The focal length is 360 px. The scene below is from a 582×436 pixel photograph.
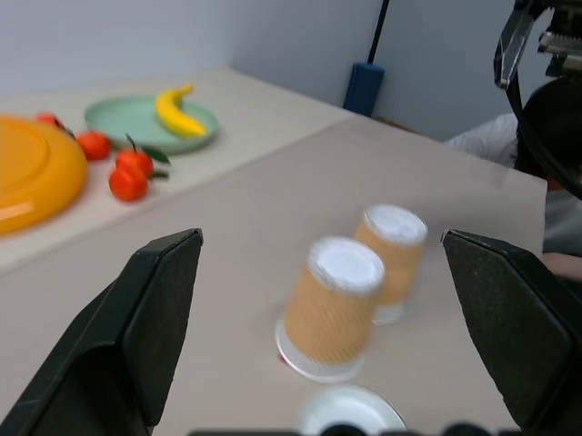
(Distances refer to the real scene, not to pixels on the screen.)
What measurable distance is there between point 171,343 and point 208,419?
17.0 cm

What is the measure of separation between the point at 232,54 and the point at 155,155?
65.7 cm

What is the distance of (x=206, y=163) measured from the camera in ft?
1.63

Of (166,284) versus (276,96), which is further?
(276,96)

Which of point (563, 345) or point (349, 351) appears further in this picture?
point (349, 351)

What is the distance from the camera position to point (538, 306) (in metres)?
0.07

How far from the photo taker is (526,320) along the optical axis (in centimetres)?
6.9

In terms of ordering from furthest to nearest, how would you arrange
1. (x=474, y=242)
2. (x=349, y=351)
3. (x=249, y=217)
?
(x=249, y=217)
(x=349, y=351)
(x=474, y=242)

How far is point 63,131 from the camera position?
0.43 m

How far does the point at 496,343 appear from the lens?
0.08 metres

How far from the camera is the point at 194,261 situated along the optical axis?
96 mm

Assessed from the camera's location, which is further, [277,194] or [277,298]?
[277,194]

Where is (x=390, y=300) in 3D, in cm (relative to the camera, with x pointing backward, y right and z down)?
(-29.7, 8.3, 6.9)

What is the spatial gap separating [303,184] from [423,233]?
23.7cm

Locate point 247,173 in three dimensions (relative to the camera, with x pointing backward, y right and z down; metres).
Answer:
(-0.495, -0.059, -0.062)

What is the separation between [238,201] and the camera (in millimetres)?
430

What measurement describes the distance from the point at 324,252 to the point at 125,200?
250 mm

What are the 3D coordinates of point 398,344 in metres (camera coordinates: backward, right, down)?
(-0.286, 0.087, 0.103)

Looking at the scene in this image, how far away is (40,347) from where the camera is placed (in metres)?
0.24

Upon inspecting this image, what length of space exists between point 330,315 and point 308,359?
0.149ft

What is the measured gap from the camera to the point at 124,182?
37.7 centimetres

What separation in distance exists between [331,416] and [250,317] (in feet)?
0.48

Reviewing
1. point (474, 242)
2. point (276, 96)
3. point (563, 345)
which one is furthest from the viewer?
point (276, 96)
